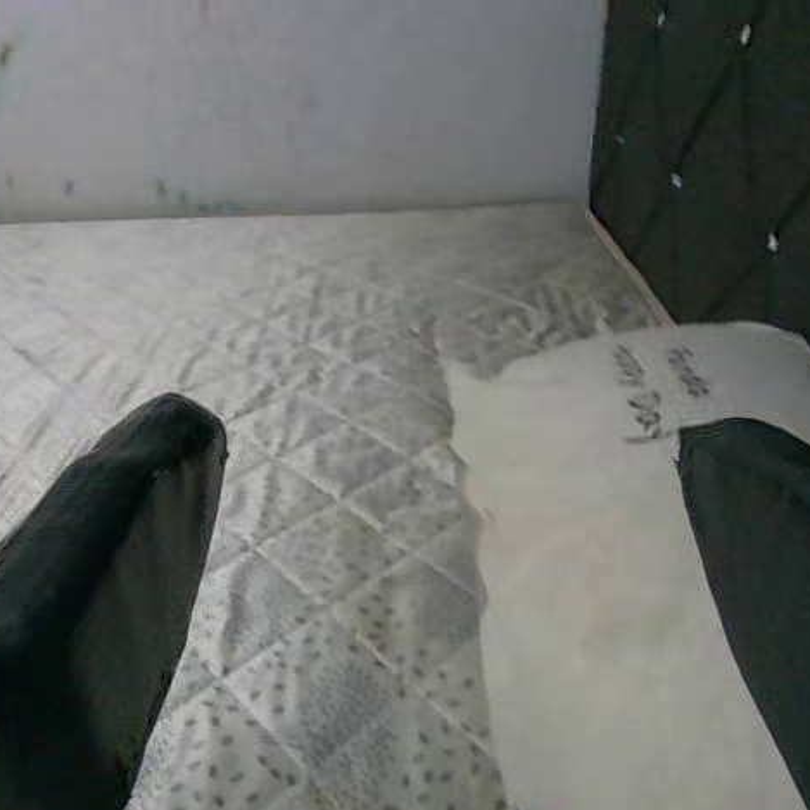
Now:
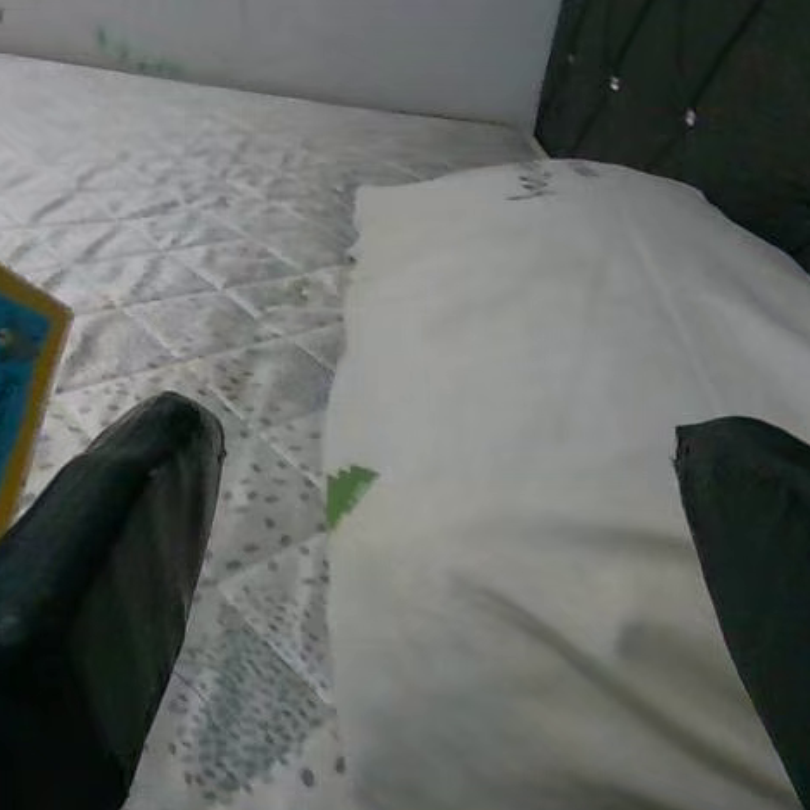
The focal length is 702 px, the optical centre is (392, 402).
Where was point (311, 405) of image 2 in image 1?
[455, 639]
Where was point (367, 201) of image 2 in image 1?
[462, 388]
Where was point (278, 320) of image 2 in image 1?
[401, 530]
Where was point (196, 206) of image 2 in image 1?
[291, 388]
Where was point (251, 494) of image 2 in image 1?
[427, 775]
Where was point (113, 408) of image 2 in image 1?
[279, 687]
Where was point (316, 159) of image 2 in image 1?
[388, 294]
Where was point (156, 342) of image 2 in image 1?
[297, 589]
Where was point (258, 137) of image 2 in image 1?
[327, 275]
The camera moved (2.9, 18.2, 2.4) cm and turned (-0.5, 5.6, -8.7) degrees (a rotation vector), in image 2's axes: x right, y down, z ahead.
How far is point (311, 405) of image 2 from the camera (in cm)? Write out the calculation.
In image 1: (455, 639)
Lens distortion: small
With the camera's turn undone = (455, 639) rotated by (0.5, -5.6, 8.7) degrees = (350, 633)
Disparity in y = 633 - 405 = 228 px
Pixels from centre = 633 - 402 = 231 px
Depth = (focal length * move down - pixels from centre * move ahead) / disparity = (702 * 18.2 - 231 * 2.4) / 228 = (12776.4 - 554.4) / 228 = 12222 / 228 = 53.6 cm
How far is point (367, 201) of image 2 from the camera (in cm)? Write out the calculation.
In image 1: (462, 388)
Lens distortion: small
With the camera's turn undone = (462, 388) rotated by (0.5, -5.6, 8.7) degrees = (395, 387)
Disparity in y = 387 - 201 = 186 px
Pixels from centre = 387 - 402 = -15 px
Depth = (focal length * move down - pixels from centre * move ahead) / disparity = (702 * 18.2 - (-15) * 2.4) / 186 = (12776.4 - (-36)) / 186 = 12812.4 / 186 = 68.9 cm
